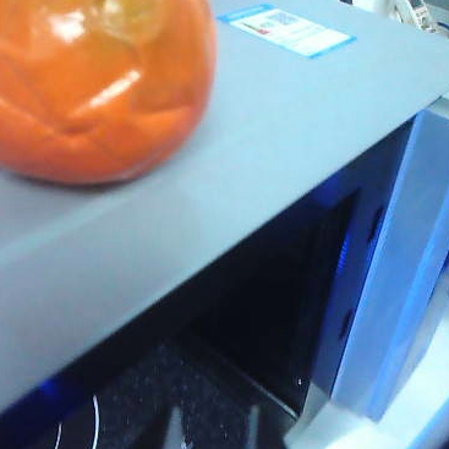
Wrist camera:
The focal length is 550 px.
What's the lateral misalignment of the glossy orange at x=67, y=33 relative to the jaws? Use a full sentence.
With respect to the gripper tips, the lateral displacement of the glossy orange at x=67, y=33 is 3.7 centimeters left.
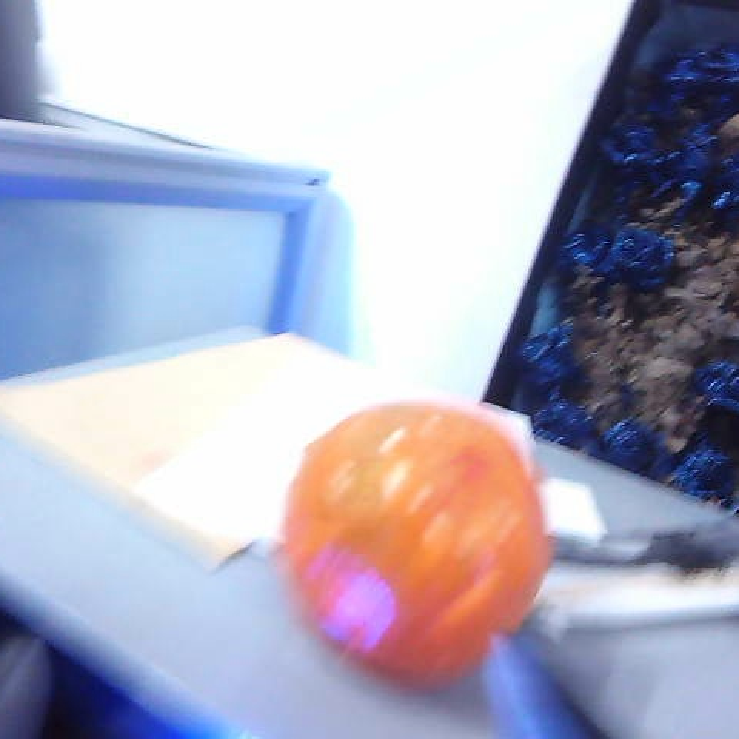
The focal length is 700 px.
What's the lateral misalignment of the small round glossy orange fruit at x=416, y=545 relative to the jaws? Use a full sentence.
With respect to the gripper tips, the lateral displacement of the small round glossy orange fruit at x=416, y=545 is 2.9 centimeters right.
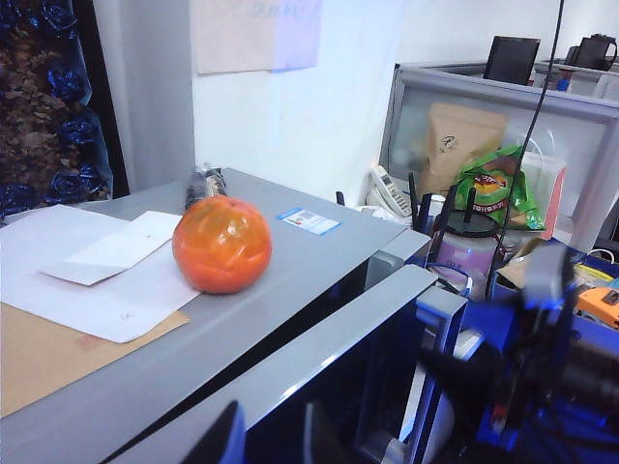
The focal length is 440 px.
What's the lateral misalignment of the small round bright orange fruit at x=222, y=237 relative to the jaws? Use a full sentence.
With respect to the gripper tips, the lateral displacement of the small round bright orange fruit at x=222, y=237 is 6.1 centimeters left.
